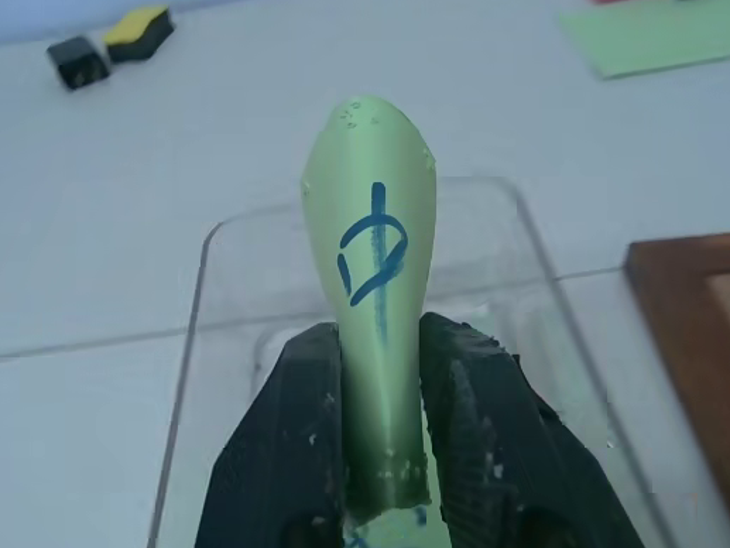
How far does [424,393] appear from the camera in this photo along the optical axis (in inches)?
3.36

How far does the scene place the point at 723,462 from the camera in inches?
6.09

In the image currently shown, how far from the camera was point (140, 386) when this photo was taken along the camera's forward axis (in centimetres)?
22.1

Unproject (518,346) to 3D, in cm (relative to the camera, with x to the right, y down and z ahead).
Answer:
(5.5, 2.7, 20.3)

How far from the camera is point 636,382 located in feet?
0.605

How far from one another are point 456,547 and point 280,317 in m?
0.154

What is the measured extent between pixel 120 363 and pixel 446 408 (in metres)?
0.196

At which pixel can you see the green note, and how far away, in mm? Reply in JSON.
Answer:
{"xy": [372, 263], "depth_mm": 90}

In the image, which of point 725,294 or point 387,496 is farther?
point 725,294

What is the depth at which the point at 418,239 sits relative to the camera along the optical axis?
0.096 meters

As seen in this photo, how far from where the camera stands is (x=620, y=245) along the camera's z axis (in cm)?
23.3

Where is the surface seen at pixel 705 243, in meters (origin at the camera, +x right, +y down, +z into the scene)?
(0.128, -0.011, 0.215)

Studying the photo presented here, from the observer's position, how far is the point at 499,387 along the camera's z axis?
0.229 feet

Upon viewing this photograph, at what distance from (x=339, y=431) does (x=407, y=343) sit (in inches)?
0.94

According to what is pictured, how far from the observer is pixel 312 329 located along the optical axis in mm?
91

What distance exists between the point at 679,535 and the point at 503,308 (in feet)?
0.307

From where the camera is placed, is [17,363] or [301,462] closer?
[301,462]
